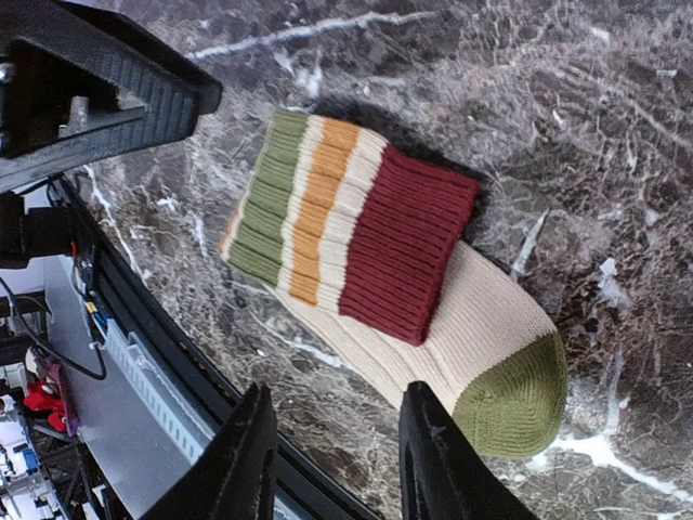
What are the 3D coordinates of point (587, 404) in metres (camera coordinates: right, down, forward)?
(0.099, 0.056, 0.116)

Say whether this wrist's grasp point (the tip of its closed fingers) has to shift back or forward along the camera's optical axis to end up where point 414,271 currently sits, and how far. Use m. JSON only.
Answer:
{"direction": "forward", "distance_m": 0.059}

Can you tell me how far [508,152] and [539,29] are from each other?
5.3 centimetres

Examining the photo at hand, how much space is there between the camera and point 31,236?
13.08 inches

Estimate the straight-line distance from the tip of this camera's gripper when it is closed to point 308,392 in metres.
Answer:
0.12

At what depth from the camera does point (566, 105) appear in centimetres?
11.0

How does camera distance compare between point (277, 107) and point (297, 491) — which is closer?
point (277, 107)

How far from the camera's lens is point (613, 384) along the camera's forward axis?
0.11 metres

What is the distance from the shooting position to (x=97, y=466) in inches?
21.51

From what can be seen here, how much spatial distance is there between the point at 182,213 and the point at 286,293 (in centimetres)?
12.0

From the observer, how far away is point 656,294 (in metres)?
0.10

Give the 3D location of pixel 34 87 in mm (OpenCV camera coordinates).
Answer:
(-117, -68, 100)

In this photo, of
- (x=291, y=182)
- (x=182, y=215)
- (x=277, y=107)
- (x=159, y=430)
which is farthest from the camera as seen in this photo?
(x=159, y=430)

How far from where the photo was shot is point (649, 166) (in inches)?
3.77

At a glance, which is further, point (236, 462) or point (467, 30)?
point (467, 30)

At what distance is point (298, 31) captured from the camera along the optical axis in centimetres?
17.4

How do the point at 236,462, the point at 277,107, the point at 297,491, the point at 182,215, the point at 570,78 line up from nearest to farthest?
the point at 236,462 < the point at 570,78 < the point at 277,107 < the point at 297,491 < the point at 182,215

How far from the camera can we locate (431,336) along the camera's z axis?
0.15 m

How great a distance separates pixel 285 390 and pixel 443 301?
11.2cm

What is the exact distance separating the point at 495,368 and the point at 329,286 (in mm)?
79

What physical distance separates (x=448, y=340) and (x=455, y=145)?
78mm

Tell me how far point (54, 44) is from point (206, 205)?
161 mm

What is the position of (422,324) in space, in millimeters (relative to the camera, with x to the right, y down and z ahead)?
(34, 25, 142)

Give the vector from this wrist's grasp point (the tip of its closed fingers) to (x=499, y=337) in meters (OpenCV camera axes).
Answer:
(0.059, -0.002, 0.044)

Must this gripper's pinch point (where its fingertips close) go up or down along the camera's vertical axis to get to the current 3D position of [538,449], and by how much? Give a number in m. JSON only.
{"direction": "down", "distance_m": 0.042}

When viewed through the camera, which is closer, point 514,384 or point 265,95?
point 514,384

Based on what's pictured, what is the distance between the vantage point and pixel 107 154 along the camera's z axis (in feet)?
0.32
